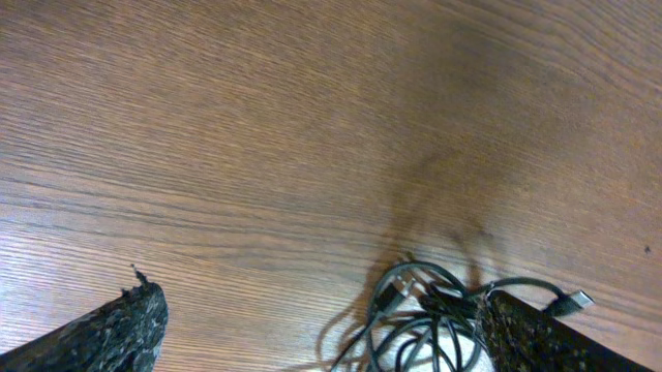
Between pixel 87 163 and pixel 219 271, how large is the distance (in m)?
0.088

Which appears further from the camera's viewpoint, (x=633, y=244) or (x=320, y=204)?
(x=633, y=244)

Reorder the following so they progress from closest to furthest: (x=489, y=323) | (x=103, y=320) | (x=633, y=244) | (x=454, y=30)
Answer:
(x=103, y=320) → (x=489, y=323) → (x=454, y=30) → (x=633, y=244)

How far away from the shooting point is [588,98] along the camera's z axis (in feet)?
0.731

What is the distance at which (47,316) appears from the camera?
0.179 metres

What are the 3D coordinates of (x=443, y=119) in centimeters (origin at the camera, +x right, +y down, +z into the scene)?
(6.8, -4.1, 20.4)

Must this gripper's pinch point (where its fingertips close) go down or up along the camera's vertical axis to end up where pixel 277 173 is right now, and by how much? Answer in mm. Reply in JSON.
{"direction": "up", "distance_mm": 41}

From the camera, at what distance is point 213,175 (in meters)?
0.183

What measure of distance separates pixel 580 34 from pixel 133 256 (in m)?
0.302

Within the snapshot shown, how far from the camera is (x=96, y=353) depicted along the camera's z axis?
6.6cm

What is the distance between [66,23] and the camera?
6.16 inches

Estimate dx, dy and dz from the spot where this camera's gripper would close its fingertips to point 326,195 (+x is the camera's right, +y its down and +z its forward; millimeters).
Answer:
(-2, -28, 103)

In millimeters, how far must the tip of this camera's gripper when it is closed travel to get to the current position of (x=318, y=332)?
133

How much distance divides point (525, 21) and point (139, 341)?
0.816 feet

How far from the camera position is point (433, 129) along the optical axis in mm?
204

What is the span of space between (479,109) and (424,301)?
0.427 ft

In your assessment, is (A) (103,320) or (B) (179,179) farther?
(B) (179,179)

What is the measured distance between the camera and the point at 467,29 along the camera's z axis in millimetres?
197

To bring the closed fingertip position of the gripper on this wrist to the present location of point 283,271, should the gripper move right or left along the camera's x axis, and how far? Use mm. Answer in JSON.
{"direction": "left", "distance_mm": 28}

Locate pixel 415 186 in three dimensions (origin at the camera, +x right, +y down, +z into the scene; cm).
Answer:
(5.2, 0.0, 20.9)

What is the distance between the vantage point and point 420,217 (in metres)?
0.214

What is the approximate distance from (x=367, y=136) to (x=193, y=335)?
0.511 feet

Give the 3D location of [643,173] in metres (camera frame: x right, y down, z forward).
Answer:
(0.230, -0.010, 0.244)

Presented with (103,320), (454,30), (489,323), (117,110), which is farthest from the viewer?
(454,30)

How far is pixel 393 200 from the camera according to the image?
0.208 m
